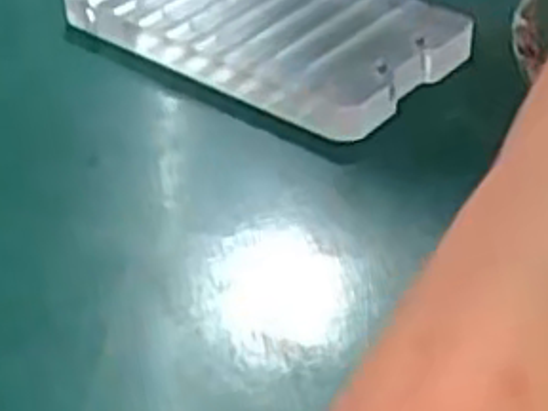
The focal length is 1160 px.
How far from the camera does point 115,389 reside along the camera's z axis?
26.6 centimetres

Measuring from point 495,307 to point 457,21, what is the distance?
0.251 m

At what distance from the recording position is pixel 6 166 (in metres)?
0.342

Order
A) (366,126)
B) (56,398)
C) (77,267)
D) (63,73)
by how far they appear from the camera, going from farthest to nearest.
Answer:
(63,73)
(366,126)
(77,267)
(56,398)

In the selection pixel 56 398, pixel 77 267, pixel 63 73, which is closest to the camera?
pixel 56 398

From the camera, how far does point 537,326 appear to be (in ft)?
0.415

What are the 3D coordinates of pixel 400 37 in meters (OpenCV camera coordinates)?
(0.039, -0.052, 0.363)

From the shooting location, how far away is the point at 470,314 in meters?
0.131

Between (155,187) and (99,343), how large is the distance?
2.52 inches

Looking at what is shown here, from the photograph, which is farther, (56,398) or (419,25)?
(419,25)

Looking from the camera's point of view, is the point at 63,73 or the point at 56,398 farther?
the point at 63,73

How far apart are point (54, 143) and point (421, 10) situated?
0.125m

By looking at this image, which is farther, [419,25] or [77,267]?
[419,25]

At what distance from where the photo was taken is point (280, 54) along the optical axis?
1.202 ft

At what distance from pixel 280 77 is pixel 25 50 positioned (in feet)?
0.320

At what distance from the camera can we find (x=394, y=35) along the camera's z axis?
366 mm

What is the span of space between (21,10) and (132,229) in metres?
0.143

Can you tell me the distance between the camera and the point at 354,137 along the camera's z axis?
1.128 feet

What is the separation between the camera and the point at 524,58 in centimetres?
24.4

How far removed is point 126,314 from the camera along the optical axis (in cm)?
28.8

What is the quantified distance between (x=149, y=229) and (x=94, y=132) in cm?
4.9

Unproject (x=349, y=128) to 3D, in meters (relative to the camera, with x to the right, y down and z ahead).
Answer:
(0.022, -0.022, 0.343)

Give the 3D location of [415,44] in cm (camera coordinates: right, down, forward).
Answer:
(4.4, -4.9, 36.0)
